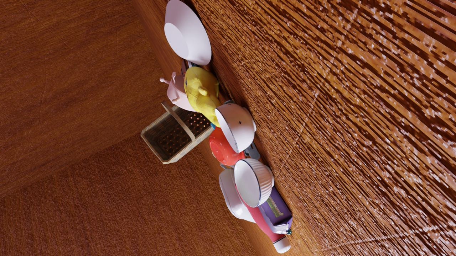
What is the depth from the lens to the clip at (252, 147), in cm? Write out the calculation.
Opposite edges: (232, 100), (257, 159)
Physical span across the view ≈ 16.7 cm
Span in the image = √((257 − 232)² + (159 − 100)²) = 64 px
Focal length ≈ 330 px
Depth = focal length × physical span / span in the image = 330 × 16.7 / 64 = 86.1 cm
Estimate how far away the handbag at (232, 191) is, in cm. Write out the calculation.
Opposite edges: (221, 164), (244, 220)
Physical span across the view ≈ 21.3 cm
Span in the image = √((244 − 221)² + (220 − 164)²) = 61 px
Depth = focal length × physical span / span in the image = 330 × 21.3 / 61 = 115.2 cm
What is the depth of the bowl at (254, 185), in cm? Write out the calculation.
Opposite edges: (254, 159), (254, 207)
Physical span across the view ≈ 11.7 cm
Span in the image = 207 − 159 = 48 px
Depth = focal length × physical span / span in the image = 330 × 11.7 / 48 = 80.4 cm
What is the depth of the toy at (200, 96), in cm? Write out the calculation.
Opposite edges: (204, 69), (212, 123)
Physical span across the view ≈ 14.2 cm
Span in the image = √((212 − 204)² + (123 − 69)²) = 55 px
Depth = focal length × physical span / span in the image = 330 × 14.2 / 55 = 85.2 cm
